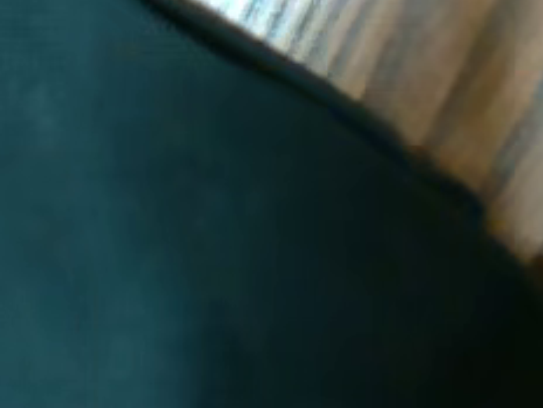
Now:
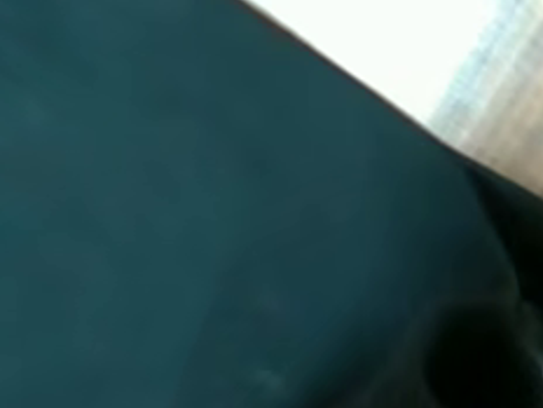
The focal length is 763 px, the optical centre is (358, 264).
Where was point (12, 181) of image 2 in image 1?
out of view
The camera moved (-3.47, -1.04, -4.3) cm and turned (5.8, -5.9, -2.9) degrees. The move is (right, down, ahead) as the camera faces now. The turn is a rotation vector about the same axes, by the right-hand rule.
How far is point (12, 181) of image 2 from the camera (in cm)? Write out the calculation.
Same point in image 1: out of view, so can't triangulate
Estimated depth: about 17.1 cm
